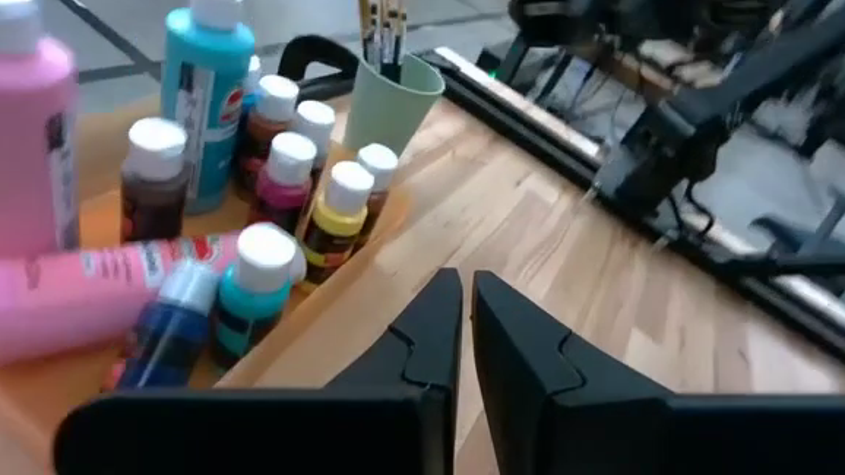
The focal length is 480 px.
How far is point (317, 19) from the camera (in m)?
2.885
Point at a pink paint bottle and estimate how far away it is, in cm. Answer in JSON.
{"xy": [56, 301], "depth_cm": 21.8}
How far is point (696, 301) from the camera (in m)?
0.549
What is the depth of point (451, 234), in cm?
45.8
